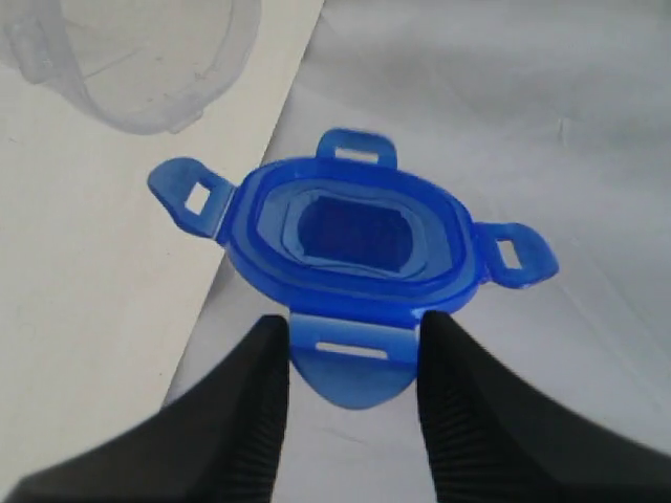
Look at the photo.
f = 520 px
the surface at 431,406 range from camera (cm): 8
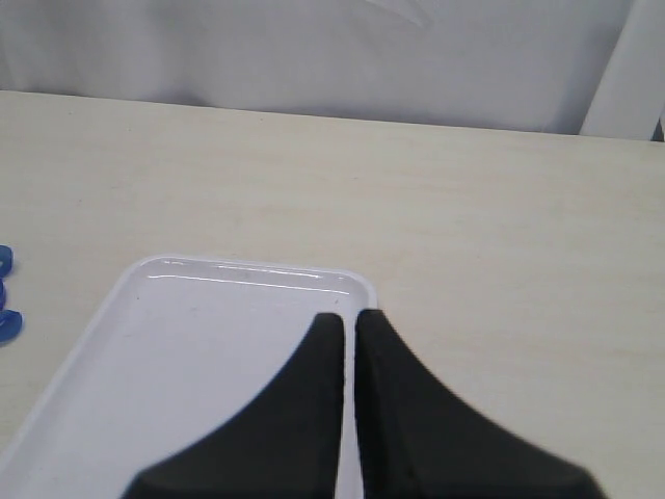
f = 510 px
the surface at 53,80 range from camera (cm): 69
